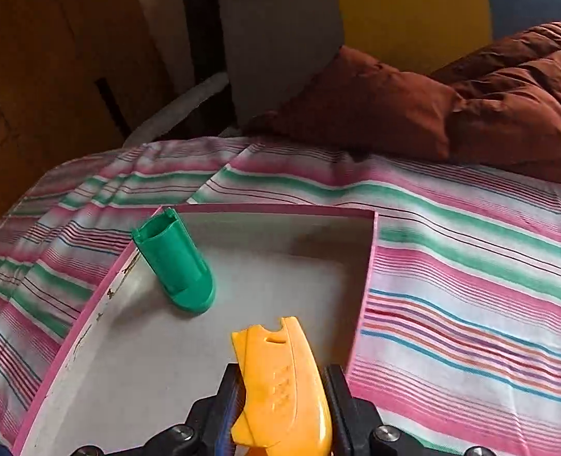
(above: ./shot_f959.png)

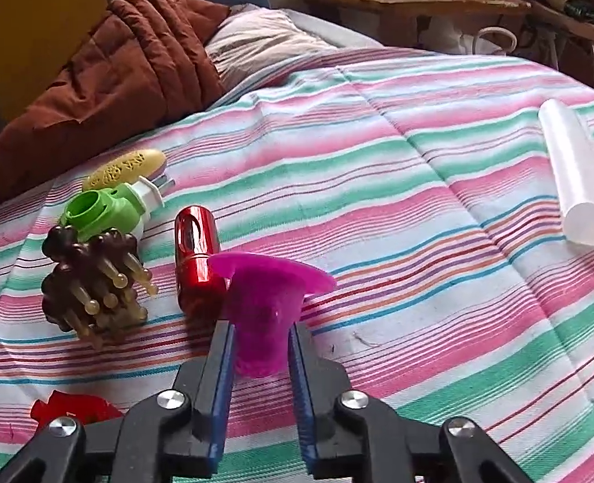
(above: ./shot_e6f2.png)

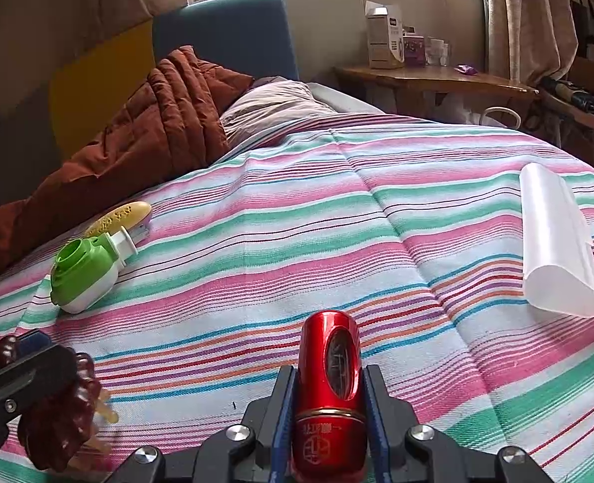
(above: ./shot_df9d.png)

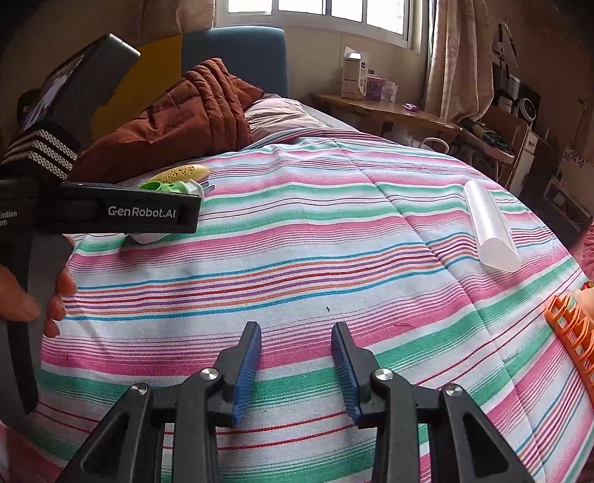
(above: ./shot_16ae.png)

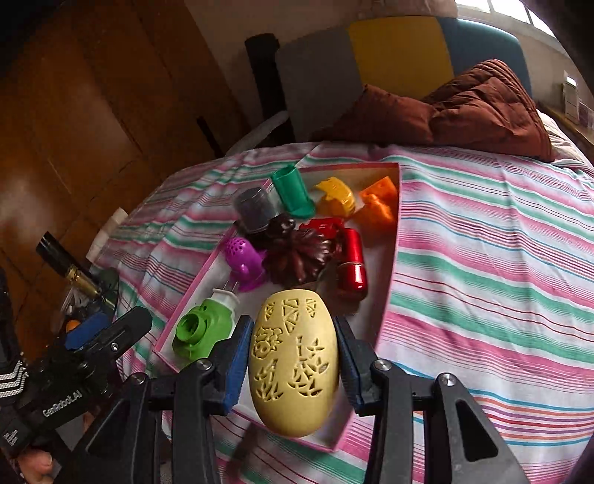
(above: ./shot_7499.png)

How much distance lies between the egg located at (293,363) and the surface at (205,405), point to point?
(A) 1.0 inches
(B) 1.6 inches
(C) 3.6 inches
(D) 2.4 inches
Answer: (B) 1.6 inches
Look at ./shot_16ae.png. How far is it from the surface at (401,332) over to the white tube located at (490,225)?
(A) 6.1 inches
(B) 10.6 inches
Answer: (A) 6.1 inches
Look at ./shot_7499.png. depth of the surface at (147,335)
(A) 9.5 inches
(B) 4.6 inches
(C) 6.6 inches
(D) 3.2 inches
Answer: (A) 9.5 inches
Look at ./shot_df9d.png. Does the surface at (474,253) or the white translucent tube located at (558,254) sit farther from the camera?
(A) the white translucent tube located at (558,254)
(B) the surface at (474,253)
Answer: (B) the surface at (474,253)
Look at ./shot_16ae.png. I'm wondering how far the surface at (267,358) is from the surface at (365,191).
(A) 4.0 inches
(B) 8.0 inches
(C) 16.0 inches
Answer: (B) 8.0 inches
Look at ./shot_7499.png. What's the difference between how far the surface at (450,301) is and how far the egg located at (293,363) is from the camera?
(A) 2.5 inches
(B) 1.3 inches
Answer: (A) 2.5 inches
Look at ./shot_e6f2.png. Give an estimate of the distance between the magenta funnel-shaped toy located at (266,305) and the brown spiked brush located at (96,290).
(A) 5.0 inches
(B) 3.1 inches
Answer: (B) 3.1 inches
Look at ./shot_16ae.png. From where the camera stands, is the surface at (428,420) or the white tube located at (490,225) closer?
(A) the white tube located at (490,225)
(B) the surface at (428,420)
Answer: (B) the surface at (428,420)
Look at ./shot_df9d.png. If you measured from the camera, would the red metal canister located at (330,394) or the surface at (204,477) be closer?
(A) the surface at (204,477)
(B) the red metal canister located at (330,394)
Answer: (A) the surface at (204,477)
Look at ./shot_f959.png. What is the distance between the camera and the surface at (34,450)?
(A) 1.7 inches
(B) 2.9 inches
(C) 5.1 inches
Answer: (C) 5.1 inches
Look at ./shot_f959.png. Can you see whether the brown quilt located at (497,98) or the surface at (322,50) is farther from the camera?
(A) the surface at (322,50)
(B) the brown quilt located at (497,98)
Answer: (A) the surface at (322,50)
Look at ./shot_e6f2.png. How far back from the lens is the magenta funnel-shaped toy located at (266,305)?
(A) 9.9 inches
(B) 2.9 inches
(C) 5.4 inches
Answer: (C) 5.4 inches
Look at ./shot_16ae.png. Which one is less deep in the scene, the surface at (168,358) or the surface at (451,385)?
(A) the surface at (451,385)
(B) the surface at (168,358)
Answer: (A) the surface at (451,385)
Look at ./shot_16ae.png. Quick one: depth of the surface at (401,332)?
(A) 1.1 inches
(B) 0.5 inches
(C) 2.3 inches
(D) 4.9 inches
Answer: (D) 4.9 inches
